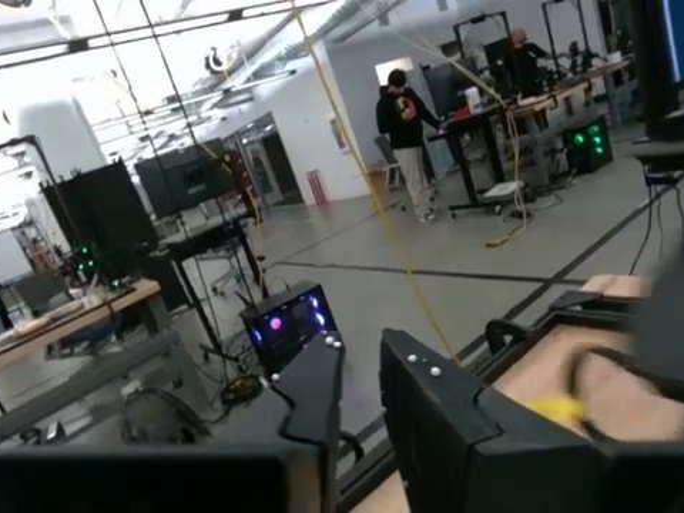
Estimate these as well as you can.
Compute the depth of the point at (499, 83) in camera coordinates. 442.7 centimetres.
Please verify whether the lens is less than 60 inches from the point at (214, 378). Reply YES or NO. NO.
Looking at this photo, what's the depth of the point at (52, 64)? 358.1 centimetres.
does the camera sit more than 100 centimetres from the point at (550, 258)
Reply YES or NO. YES.
